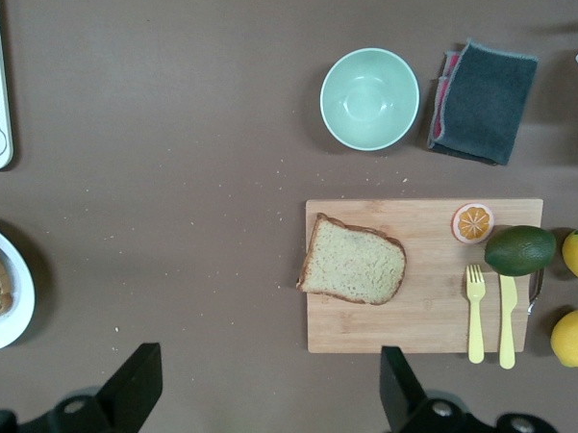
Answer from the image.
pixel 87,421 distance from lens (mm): 101
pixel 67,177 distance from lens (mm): 551
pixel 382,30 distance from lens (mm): 481
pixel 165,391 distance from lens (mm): 622
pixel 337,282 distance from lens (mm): 528
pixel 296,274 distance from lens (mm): 563
